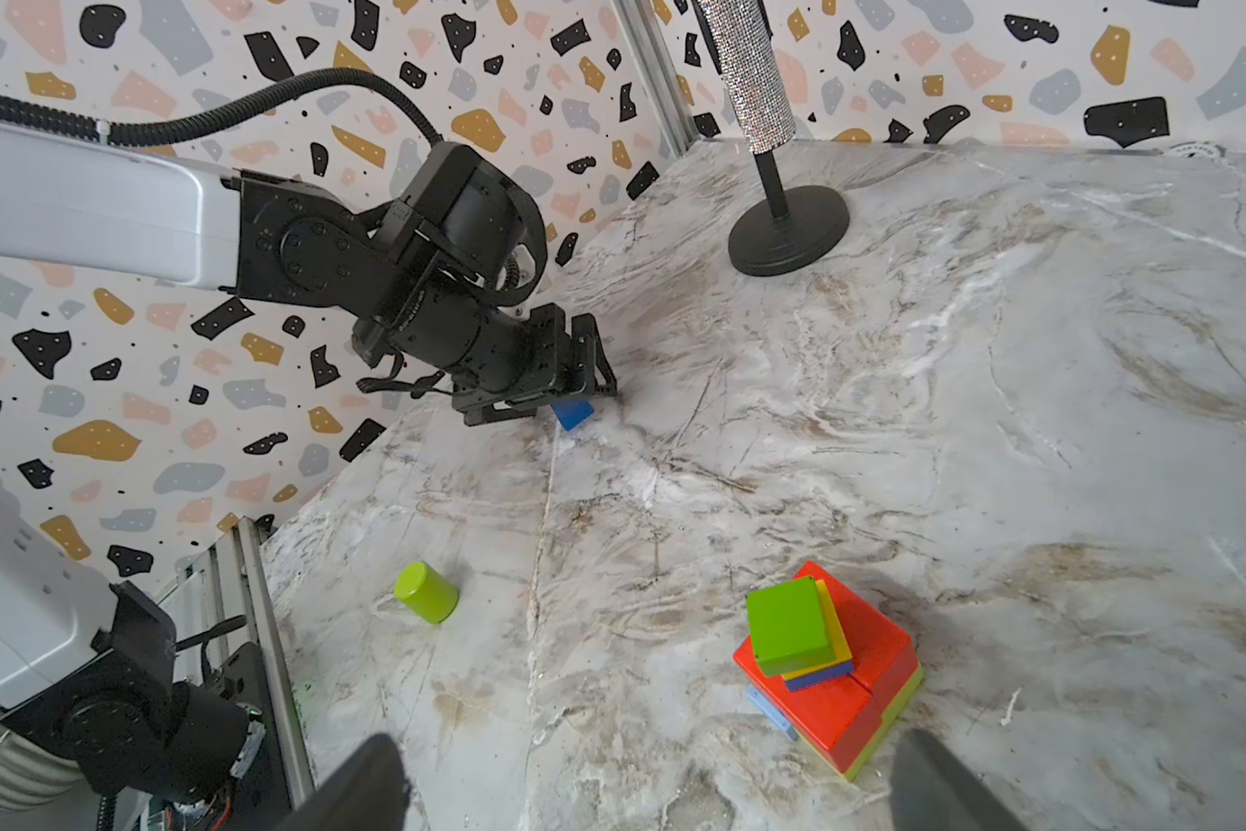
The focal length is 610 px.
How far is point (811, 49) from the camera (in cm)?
64.4
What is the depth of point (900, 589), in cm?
32.4
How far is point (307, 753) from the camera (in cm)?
43.2
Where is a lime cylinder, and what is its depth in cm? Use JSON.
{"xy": [425, 592], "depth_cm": 44.0}
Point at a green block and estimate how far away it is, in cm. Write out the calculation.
Location: (791, 637)
Endpoints: (751, 638), (823, 618)
Apparent size = sqrt((823 - 751)**2 + (638 - 618)**2) = 75 px
Real size ~ 3.0 cm
Distance = focal length * real size / apparent size = 610 * 3.0 / 75 = 24.4 cm
